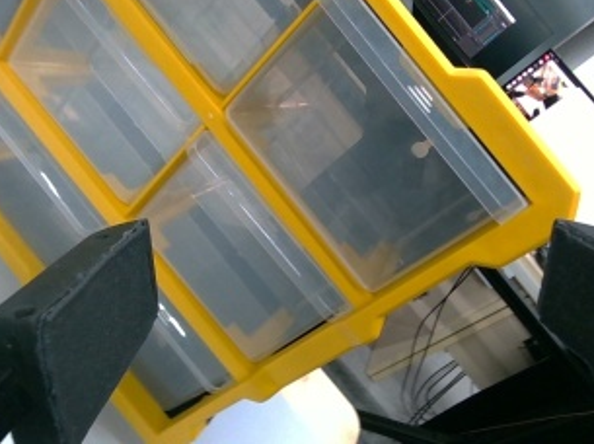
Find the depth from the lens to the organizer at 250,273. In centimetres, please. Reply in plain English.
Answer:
The organizer at 250,273 sits 23.5 centimetres from the camera.
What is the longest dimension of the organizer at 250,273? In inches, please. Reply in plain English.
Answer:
Judging from the image, the organizer at 250,273 is about 4.4 inches long.
